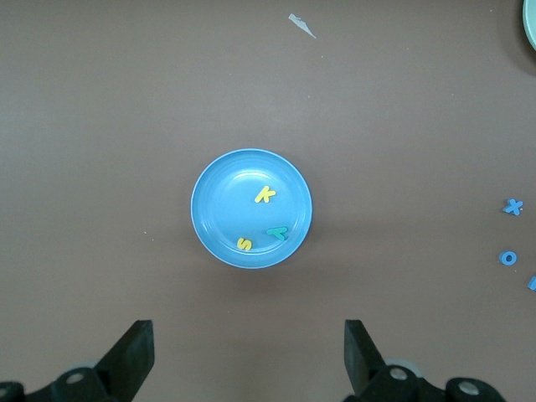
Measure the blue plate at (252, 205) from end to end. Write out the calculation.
Real span ≈ 19.7 cm
Opposite edges: (191, 208), (311, 208)
Span in the image = 311 - 191 = 120 px
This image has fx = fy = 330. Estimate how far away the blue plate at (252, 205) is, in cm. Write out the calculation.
Depth = focal length · real span / span in the image = 330 · 19.7 / 120 = 54.2 cm
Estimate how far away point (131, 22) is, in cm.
51.5
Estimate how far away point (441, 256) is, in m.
0.554
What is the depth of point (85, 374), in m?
0.105
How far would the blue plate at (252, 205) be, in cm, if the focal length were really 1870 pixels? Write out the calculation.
Depth = focal length · real span / span in the image = 1870 · 19.7 / 120 = 307.0 cm
